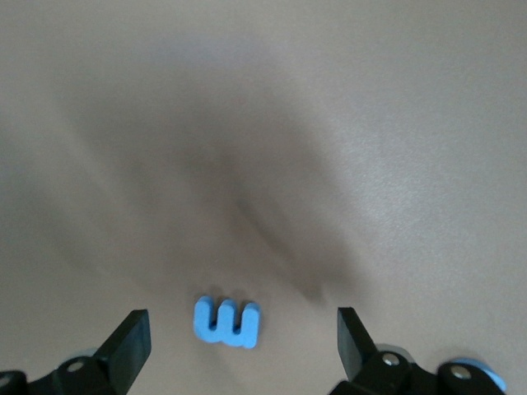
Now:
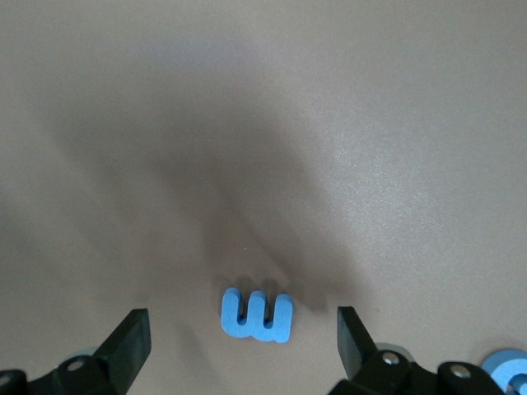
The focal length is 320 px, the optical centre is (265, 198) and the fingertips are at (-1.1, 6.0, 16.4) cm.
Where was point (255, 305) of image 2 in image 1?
[224, 313]
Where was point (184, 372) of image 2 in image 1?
[160, 373]
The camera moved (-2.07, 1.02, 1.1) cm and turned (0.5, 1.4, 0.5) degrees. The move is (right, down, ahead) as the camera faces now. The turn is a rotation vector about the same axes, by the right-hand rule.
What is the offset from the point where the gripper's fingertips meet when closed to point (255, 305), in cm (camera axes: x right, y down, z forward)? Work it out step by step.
Same point in image 1: (224, 313)
Lens distortion: small
With the camera's turn undone = (224, 313) rotated by (-0.5, -1.4, -0.5) degrees = (217, 317)
Shift in x = 217 - 255 = -38 px
Pixels from centre = 217 - 265 = -48 px
Depth = (focal length · move right - pixels from centre · move ahead) / shift = (320 · (-2.07) - (-48) · 1.1) / (-38) = (-662.4 - (-52.8)) / (-38) = -609.6 / (-38) = 16.0 cm
Right of the camera = (x - centre x) · depth / focal length = (255 - 265) · 16.0 / 320 = -0.5 cm
Down from the camera = (y - centre y) · depth / focal length = (305 - 198) · 16.0 / 320 = 5.3 cm
From the fingertips = (right, down, depth) - fingertips = (-0.5, 5.3, 16.0) - (-1.1, 6.0, 16.4) = (0.6, -0.7, -0.4) cm
Would closing now pinch that exact spot? yes
